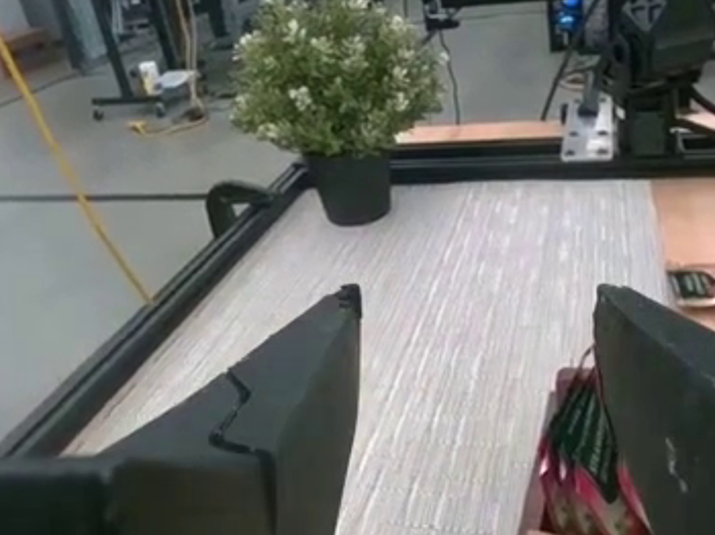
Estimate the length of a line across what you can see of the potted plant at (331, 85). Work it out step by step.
Actual span ≈ 16.5 cm
Opposite edges: (255, 14), (394, 144)
Span in the image = √((394 − 255)² + (144 − 14)²) = 190 px
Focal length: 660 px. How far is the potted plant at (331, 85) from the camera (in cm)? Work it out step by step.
Depth = focal length × actual span / span in the image = 660 × 16.5 / 190 = 57.3 cm
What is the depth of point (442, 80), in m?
0.586
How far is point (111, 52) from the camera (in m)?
4.378
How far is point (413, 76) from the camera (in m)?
0.550
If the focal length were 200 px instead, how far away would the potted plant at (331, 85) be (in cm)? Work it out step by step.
Depth = focal length × actual span / span in the image = 200 × 16.5 / 190 = 17.4 cm
